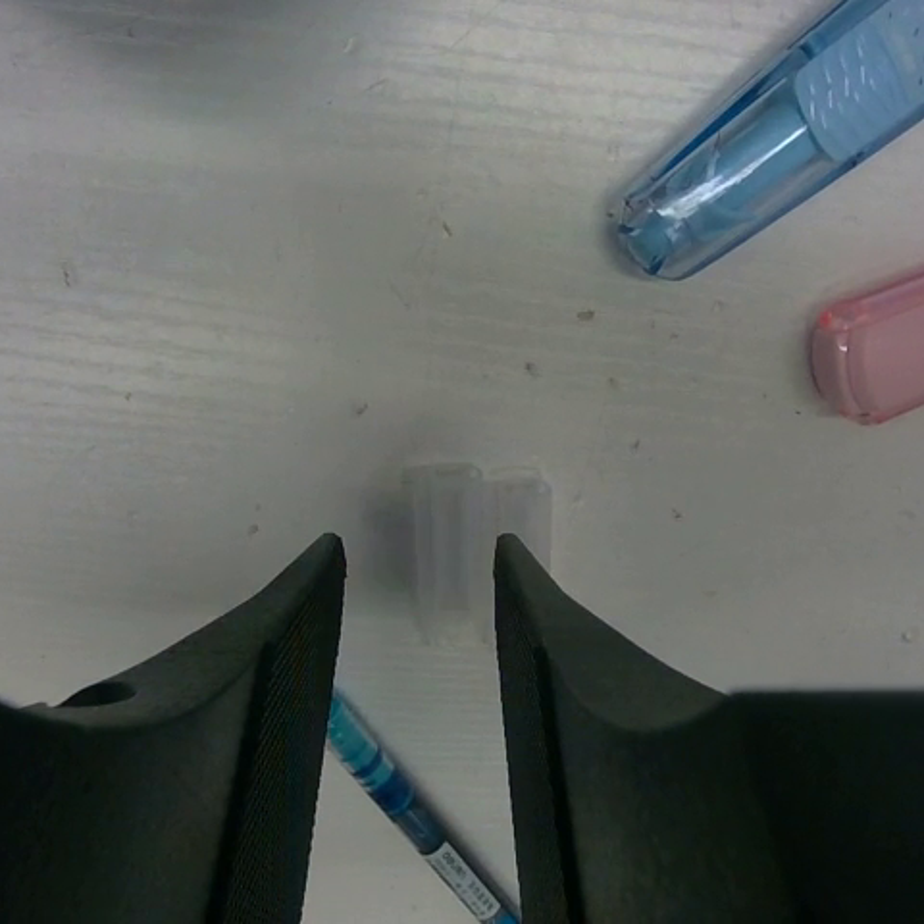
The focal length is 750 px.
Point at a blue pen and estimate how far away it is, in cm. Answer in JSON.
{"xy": [876, 66], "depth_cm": 12.9}
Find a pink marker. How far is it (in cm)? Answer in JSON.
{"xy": [894, 347], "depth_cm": 14.8}
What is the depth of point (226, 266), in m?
0.144
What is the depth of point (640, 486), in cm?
16.9
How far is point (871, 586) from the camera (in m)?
0.184
